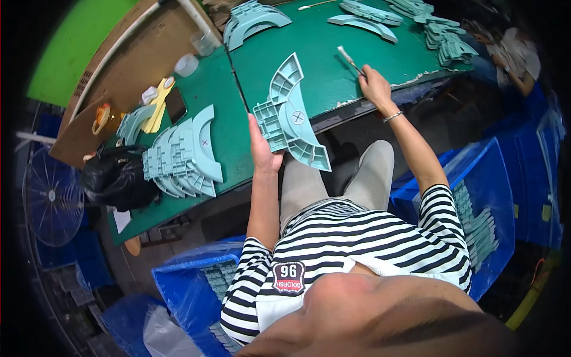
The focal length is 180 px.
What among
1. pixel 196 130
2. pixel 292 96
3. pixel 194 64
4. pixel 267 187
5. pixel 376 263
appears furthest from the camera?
pixel 194 64

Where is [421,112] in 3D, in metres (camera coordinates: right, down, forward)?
(0.980, -0.521, 1.052)

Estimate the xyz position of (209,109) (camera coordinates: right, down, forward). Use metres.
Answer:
(-0.260, -0.225, 0.503)

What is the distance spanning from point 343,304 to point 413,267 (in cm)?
21.6

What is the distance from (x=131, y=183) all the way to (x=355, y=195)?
0.771m

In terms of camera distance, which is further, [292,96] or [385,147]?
[385,147]

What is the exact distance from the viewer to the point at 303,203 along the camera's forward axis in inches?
25.12

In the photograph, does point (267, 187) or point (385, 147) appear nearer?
point (267, 187)

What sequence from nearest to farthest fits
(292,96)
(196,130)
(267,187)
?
(292,96)
(267,187)
(196,130)

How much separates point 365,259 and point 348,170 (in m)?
0.983

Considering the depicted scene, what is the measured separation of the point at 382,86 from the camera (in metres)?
0.375

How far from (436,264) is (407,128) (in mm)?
303

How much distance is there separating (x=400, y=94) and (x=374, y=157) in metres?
0.300

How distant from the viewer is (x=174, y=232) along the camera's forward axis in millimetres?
1363

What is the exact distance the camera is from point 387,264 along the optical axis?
0.221 m

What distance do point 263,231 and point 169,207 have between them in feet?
1.278

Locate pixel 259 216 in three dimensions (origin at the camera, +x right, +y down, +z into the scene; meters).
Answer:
(-0.073, 0.079, 0.398)

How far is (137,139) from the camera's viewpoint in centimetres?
57.4

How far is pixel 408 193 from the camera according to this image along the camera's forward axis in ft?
2.465

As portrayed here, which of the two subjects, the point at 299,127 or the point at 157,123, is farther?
the point at 157,123

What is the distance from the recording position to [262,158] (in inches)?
13.74

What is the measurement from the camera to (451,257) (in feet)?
0.566

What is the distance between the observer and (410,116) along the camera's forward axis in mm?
1100
